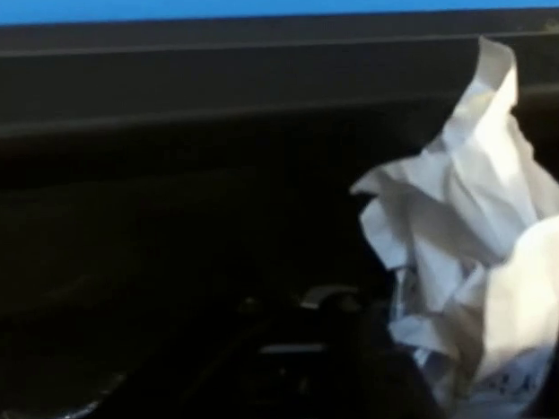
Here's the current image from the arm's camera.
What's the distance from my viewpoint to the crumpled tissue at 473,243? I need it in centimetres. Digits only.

12.0

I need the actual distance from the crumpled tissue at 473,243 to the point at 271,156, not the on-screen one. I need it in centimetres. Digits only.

4.2

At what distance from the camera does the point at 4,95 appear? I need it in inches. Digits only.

4.5

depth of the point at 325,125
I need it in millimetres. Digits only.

125

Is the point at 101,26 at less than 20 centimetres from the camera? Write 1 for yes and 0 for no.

1

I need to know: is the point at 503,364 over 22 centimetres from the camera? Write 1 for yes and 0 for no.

0

